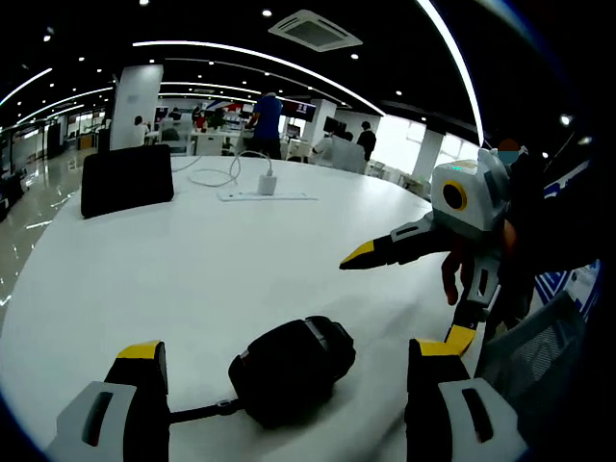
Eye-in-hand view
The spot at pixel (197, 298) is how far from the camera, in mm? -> approximately 207 millimeters
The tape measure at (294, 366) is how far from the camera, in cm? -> approximately 9.6 centimeters
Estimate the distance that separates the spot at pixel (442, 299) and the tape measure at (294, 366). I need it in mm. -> approximately 356 millimeters
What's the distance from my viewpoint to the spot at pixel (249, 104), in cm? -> approximately 550.2 centimeters
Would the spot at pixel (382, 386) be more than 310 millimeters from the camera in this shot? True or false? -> false
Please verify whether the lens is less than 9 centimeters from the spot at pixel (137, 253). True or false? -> false
